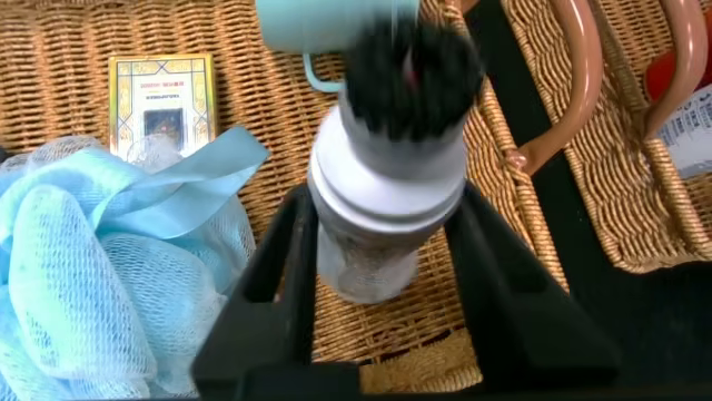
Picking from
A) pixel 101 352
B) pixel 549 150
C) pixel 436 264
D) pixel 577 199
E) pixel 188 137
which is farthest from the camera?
pixel 577 199

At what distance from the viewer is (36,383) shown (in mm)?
100

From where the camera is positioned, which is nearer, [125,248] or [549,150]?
[125,248]

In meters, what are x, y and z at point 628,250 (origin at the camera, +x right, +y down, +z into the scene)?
(0.199, 0.036, 0.253)

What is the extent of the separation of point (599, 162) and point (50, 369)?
317 mm

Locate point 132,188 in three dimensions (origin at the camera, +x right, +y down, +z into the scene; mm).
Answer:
(-72, -3, 120)

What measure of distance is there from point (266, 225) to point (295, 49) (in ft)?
0.393

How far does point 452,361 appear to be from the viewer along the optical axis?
18.4 cm

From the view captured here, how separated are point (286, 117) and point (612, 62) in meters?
0.219

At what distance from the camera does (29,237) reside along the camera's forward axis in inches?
4.24

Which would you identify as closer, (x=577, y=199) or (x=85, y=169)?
(x=85, y=169)

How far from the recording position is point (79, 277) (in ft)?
0.351

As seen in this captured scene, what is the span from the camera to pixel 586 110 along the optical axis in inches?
6.32

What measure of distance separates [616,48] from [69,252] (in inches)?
11.93

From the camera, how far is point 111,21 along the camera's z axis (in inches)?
9.76

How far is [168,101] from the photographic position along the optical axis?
0.220m

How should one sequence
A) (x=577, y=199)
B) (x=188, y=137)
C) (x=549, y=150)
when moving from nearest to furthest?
1. (x=549, y=150)
2. (x=188, y=137)
3. (x=577, y=199)

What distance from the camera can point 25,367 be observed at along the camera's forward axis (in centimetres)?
10.1

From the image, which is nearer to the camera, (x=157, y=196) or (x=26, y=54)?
(x=157, y=196)

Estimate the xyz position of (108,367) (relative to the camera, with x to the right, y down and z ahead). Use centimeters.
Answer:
(-7.1, 4.9, 10.4)

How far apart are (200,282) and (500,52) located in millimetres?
292

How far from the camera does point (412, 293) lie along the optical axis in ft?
0.770

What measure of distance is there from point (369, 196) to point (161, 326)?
3.44 inches
